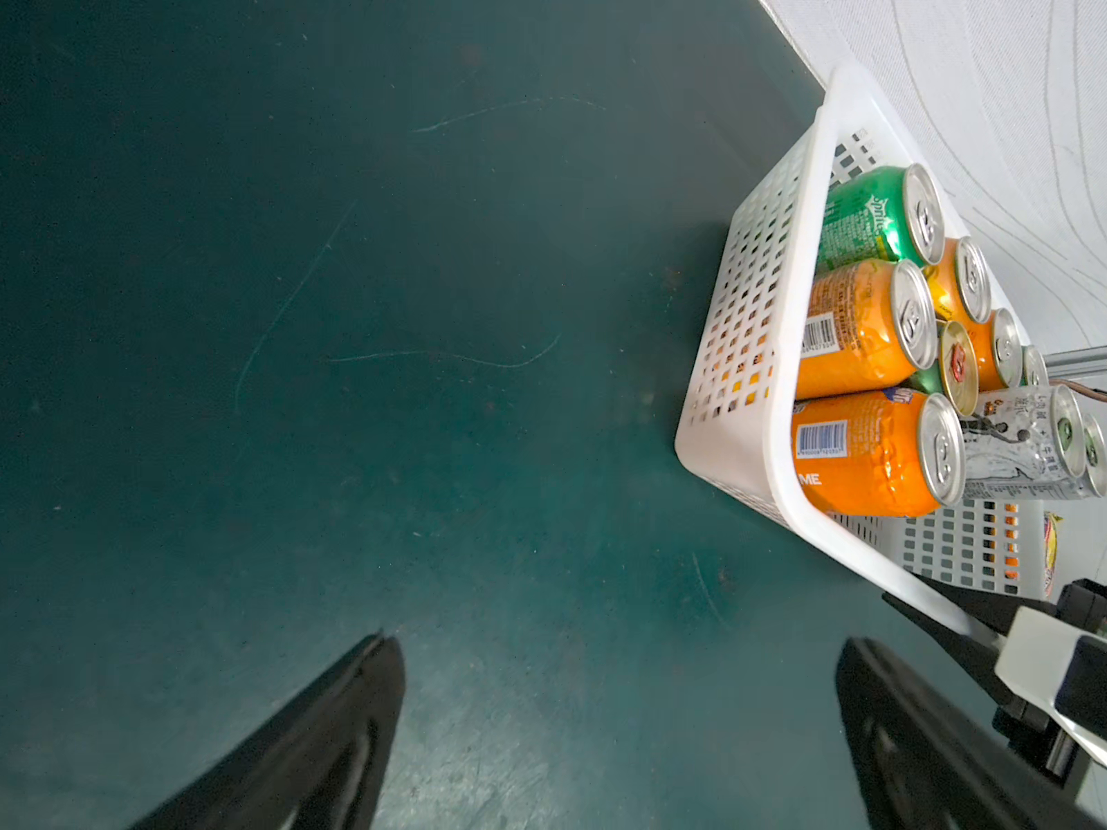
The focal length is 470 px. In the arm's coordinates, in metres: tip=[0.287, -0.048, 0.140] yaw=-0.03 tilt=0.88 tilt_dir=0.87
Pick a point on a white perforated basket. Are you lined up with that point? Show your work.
White perforated basket: at (732, 439)
Going straight down, the gripper lands at: (436, 576)
Error right in the picture: about 0.113 m
Error up in the picture: about 0.055 m
Picture right, in the arm's axes = (cos(yaw), sin(yaw)) = (cos(-0.03), sin(-0.03)) = (1.000, -0.030)
Picture up, in the arm's axes = (-sin(yaw), cos(yaw)) = (0.030, 1.000)
Move = error right * picture right + error up * picture up = 0.113 * (1.000, -0.030) + 0.055 * (0.030, 1.000) = (0.115, 0.052) m
Goal = tip + move = (0.287, -0.048) + (0.115, 0.052) = (0.402, 0.004) m
Distance to move = sqrt(0.115^2 + 0.052^2) = 0.126 m
Lined up (within 0.02 m)? 0.126 >= 0.02, so no
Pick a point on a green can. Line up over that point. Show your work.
Green can: at (884, 211)
Going straight down, the gripper lands at: (436, 576)
Error right in the picture: about 0.190 m
Error up in the picture: about 0.171 m
Picture right, in the arm's axes = (cos(yaw), sin(yaw)) = (cos(-0.03), sin(-0.03)) = (1.000, -0.030)
Picture up, in the arm's axes = (-sin(yaw), cos(yaw)) = (0.030, 1.000)
Move = error right * picture right + error up * picture up = 0.190 * (1.000, -0.030) + 0.171 * (0.030, 1.000) = (0.195, 0.165) m
Goal = tip + move = (0.287, -0.048) + (0.195, 0.165) = (0.482, 0.117) m
Distance to move = sqrt(0.195^2 + 0.165^2) = 0.255 m
Already lined up (within 0.02 m)? 0.255 >= 0.02, so no
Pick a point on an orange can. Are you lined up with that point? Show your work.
Orange can: at (879, 456)
Going straight down, the gripper lands at: (436, 576)
Error right in the picture: about 0.179 m
Error up in the picture: about 0.048 m
Picture right, in the arm's axes = (cos(yaw), sin(yaw)) = (cos(-0.03), sin(-0.03)) = (1.000, -0.030)
Picture up, in the arm's axes = (-sin(yaw), cos(yaw)) = (0.030, 1.000)
Move = error right * picture right + error up * picture up = 0.179 * (1.000, -0.030) + 0.048 * (0.030, 1.000) = (0.180, 0.043) m
Goal = tip + move = (0.287, -0.048) + (0.180, 0.043) = (0.467, -0.005) m
Distance to move = sqrt(0.180^2 + 0.043^2) = 0.185 m
Lined up (within 0.02 m)? 0.185 >= 0.02, so no
